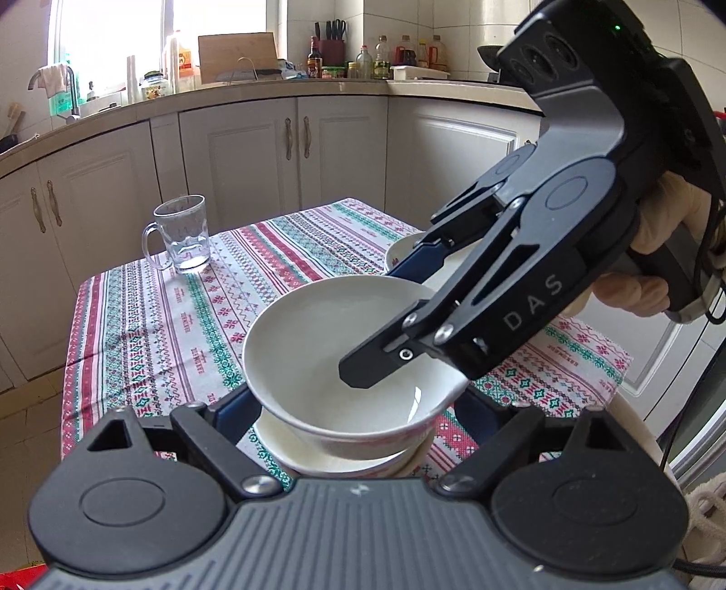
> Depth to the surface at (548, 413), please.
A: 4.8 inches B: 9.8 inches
B
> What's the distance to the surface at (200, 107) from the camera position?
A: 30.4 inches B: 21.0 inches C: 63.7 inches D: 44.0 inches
A
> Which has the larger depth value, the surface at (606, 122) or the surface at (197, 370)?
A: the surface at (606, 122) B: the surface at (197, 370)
B
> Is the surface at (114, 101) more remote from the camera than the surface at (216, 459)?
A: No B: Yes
B
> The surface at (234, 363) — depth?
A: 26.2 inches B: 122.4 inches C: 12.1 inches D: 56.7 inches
C
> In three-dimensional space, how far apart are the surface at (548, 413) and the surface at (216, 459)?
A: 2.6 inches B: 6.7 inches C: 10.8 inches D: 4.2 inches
C
